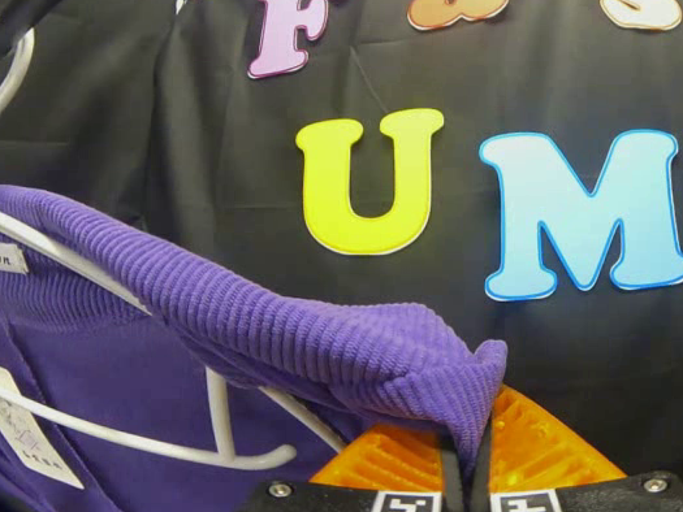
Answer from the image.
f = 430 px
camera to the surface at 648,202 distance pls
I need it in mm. About 532mm
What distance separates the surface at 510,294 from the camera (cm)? About 63.3cm
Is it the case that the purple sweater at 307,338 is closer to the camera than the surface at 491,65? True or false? True
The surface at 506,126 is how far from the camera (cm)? About 66.6cm
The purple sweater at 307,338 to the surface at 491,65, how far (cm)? About 78.1cm
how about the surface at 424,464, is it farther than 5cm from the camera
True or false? True
